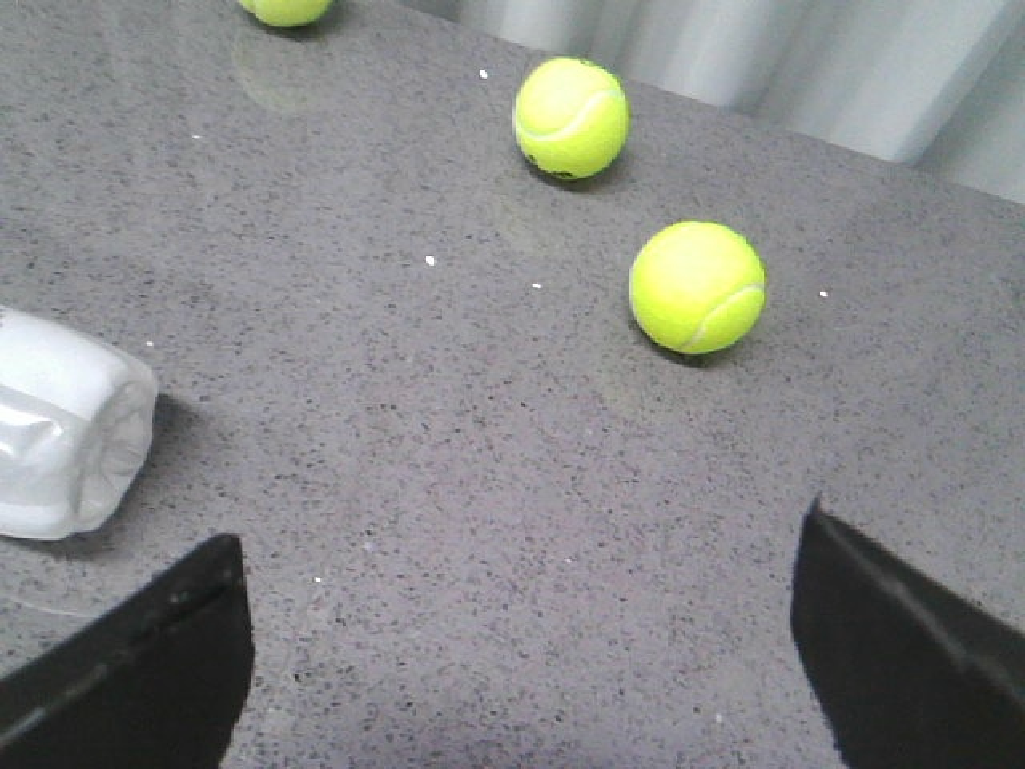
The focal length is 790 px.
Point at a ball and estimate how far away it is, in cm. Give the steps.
Pixel: (570, 116)
Edges: (571, 58), (571, 178)
Size in the image = 178 - 58 = 120 px
Real size ≈ 6.6 cm
Distance from the camera = focal length × real size / size in the image = 790 × 6.6 / 120 = 43.5 cm
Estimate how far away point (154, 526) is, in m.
0.305
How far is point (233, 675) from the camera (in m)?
0.106
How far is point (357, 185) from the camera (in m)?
0.445
